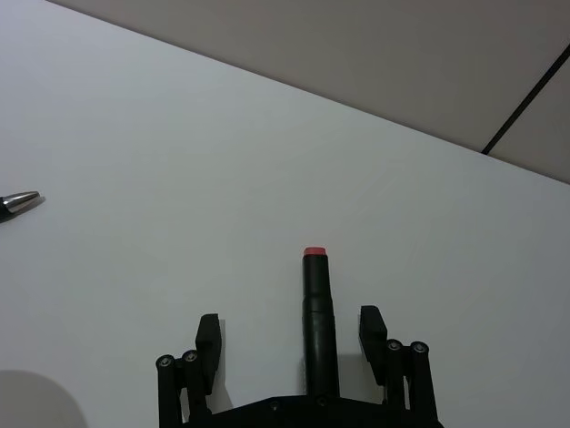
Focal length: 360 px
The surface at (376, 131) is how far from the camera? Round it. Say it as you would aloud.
twenty-six centimetres
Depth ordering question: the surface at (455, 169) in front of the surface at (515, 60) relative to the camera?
no
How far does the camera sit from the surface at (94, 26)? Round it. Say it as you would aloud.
thirty-one centimetres
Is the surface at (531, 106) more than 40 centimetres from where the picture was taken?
no
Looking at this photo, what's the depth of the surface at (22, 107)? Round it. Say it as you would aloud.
twenty-six centimetres
